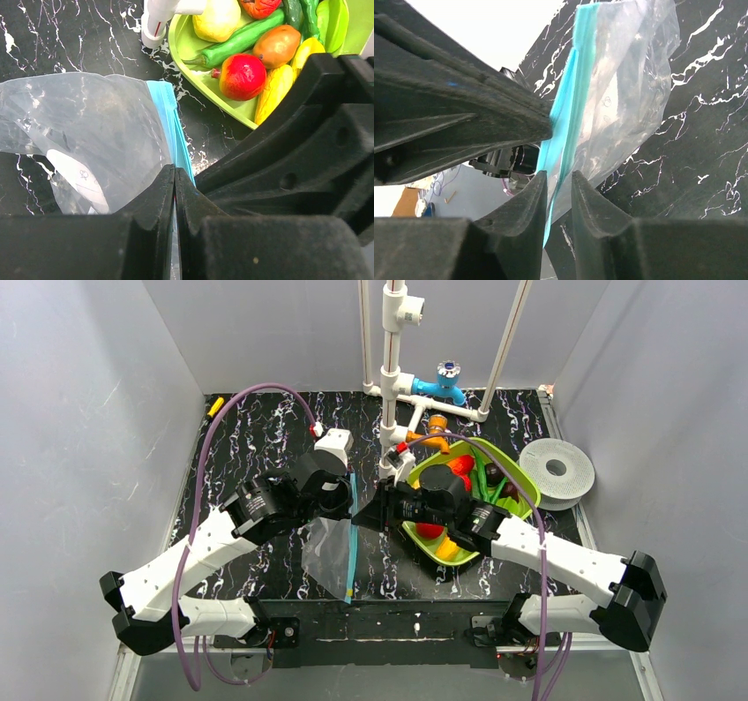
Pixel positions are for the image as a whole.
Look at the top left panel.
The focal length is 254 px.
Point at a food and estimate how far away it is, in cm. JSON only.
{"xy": [243, 75], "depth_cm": 37.4}
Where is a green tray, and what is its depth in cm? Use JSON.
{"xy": [187, 49], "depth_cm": 41.7}
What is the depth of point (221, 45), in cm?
40.6
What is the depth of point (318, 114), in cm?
13.1
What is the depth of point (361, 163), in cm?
9.7
